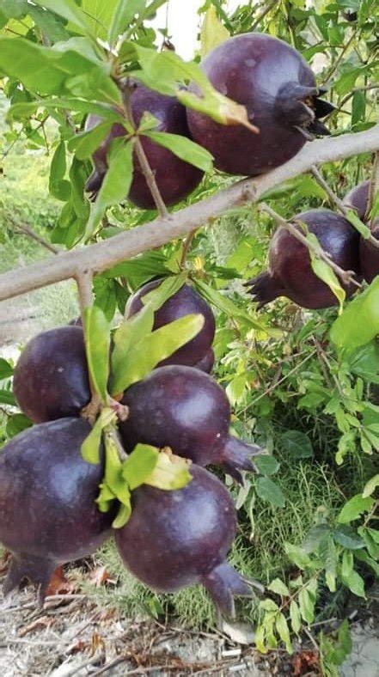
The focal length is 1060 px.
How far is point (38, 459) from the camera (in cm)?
60.4
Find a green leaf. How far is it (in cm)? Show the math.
Pixel: (113, 182)
Endpoints: (88, 239), (129, 142)
Apparent size = √((129 - 88)² + (239 - 142)²) = 105 px
Real size ≈ 6.2 cm
Distance = focal length · real size / apparent size = 1060 · 6.2 / 105 = 62.6 cm
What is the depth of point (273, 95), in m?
0.659
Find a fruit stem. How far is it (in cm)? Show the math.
Pixel: (143, 156)
Endpoints: (127, 81), (163, 216)
Apparent size = √((163 - 127)² + (216 - 81)²) = 140 px
Real size ≈ 8.5 cm
Distance = focal length · real size / apparent size = 1060 · 8.5 / 140 = 64.4 cm
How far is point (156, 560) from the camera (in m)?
0.603
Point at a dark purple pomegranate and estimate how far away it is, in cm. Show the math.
Pixel: (184, 539)
Endpoints: (137, 489), (232, 614)
Apparent size = √((232 - 137)² + (614 - 489)²) = 157 px
Real size ≈ 9.1 cm
Distance = focal length · real size / apparent size = 1060 · 9.1 / 157 = 61.4 cm
